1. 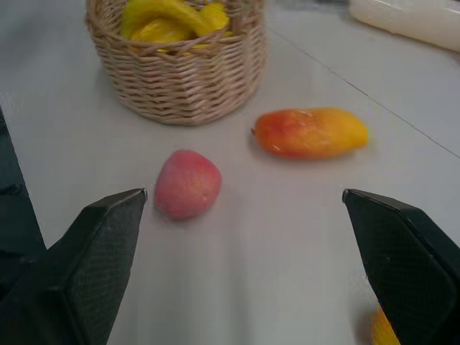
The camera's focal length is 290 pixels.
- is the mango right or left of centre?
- right
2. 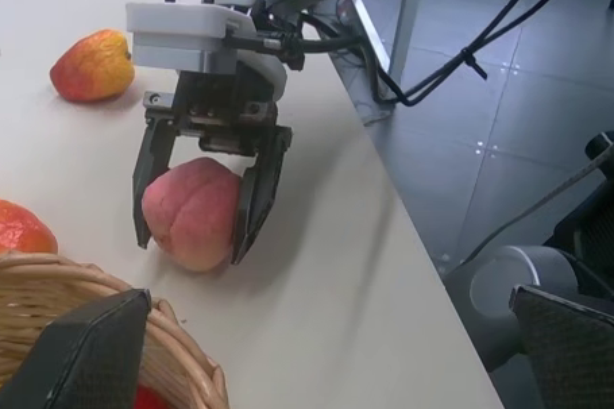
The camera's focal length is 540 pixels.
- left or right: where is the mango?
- left
